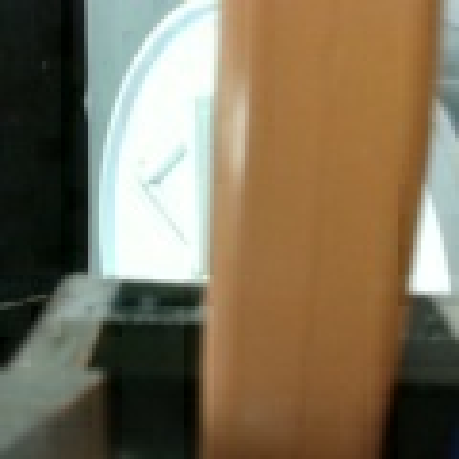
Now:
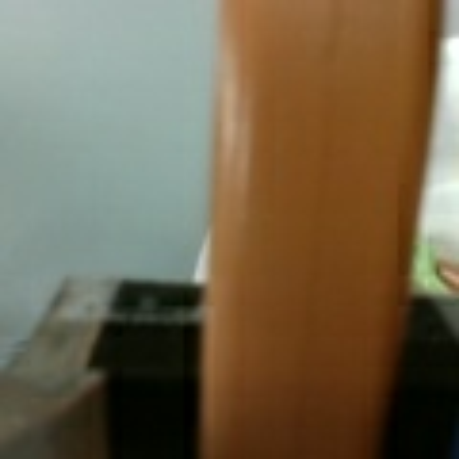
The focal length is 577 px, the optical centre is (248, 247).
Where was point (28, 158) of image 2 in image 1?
out of view
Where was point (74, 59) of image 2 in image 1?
out of view
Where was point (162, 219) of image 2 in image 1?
out of view
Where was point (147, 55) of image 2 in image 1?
out of view
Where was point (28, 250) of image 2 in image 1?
out of view
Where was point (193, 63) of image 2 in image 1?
out of view
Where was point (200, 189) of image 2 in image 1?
out of view
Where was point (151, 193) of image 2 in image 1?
out of view
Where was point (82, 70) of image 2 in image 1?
out of view
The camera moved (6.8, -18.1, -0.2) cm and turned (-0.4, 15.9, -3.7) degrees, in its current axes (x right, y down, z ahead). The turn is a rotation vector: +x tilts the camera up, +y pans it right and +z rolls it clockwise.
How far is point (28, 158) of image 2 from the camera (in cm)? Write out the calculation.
Match in image 1: out of view, so can't triangulate
Depth ≈ 31.1 cm
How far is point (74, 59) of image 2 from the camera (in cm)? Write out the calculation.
Match in image 1: out of view, so can't triangulate
Depth ≈ 28.5 cm
